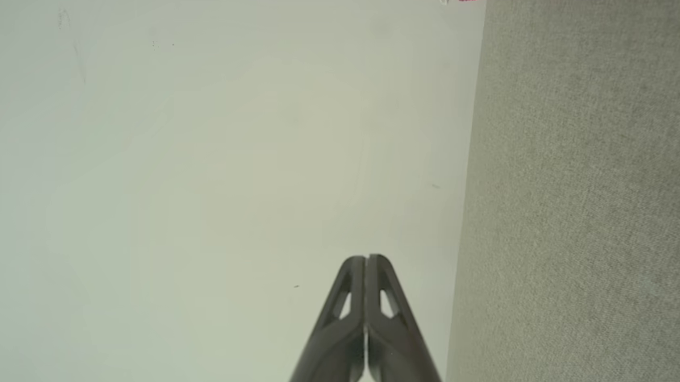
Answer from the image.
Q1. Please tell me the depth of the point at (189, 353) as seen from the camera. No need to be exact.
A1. Around 26 in.

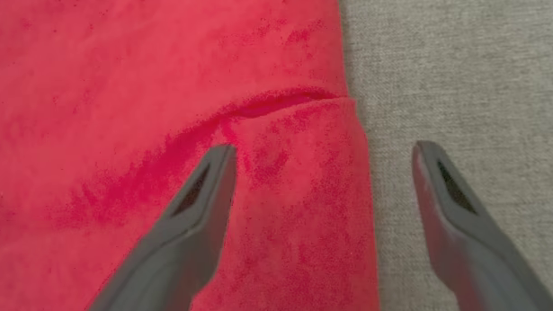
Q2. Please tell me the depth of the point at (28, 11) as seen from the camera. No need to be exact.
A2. Around 7 in.

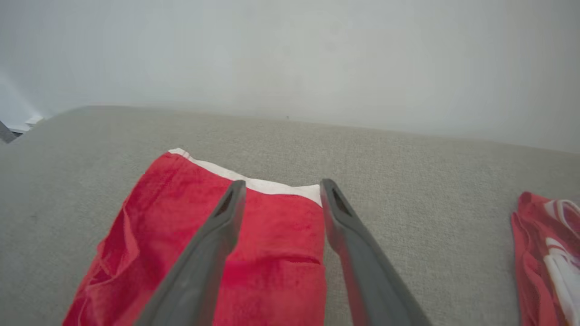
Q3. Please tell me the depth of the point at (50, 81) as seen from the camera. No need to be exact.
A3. Around 27 in.

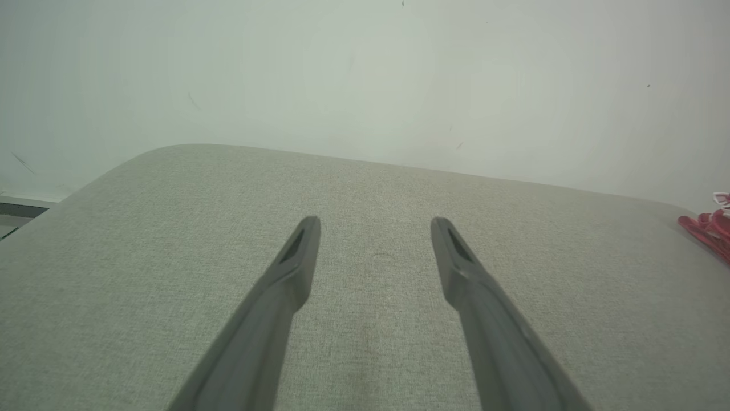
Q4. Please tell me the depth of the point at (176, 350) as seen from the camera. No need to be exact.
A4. Around 7 in.

